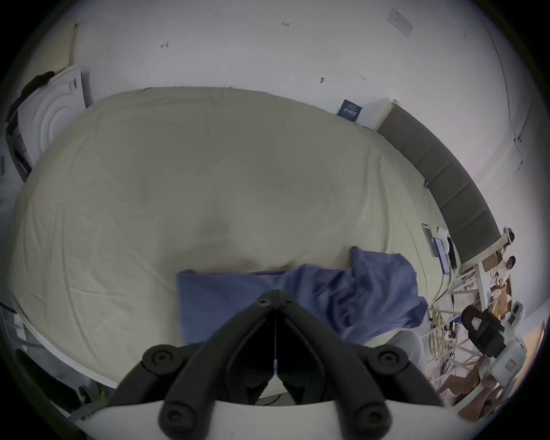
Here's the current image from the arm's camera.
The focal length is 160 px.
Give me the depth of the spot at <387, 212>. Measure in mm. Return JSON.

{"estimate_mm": 427}

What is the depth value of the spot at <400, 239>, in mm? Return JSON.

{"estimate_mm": 384}

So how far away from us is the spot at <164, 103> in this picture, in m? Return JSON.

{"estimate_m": 0.477}

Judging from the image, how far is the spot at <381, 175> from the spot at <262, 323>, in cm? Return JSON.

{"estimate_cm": 68.5}

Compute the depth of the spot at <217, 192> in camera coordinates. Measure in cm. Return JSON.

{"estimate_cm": 29.9}

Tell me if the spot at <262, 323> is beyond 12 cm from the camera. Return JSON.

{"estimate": false}

